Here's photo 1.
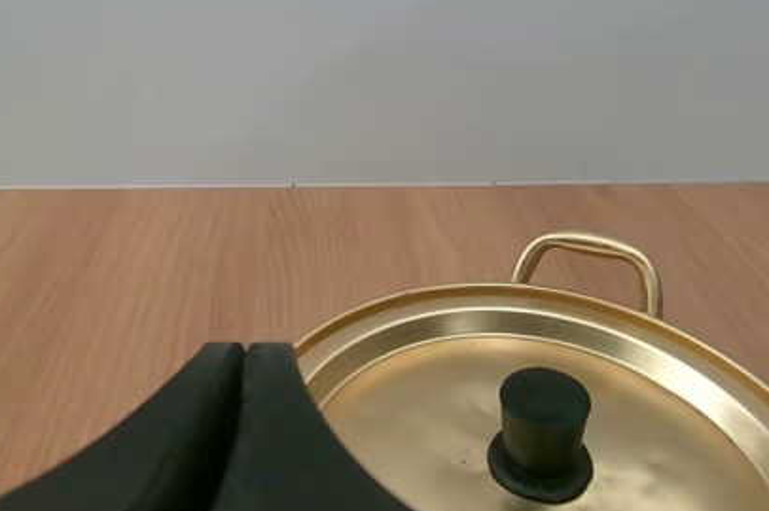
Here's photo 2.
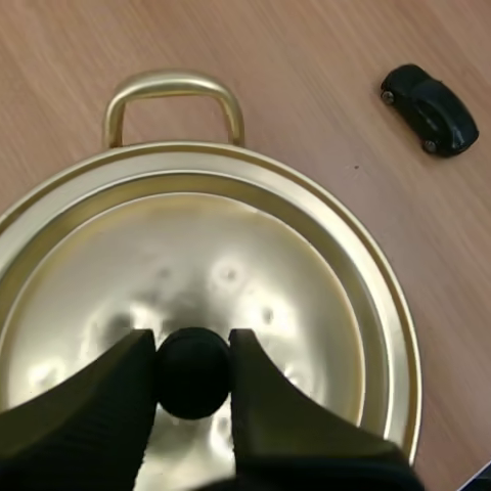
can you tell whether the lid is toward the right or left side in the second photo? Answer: left
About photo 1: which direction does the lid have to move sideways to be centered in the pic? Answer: left
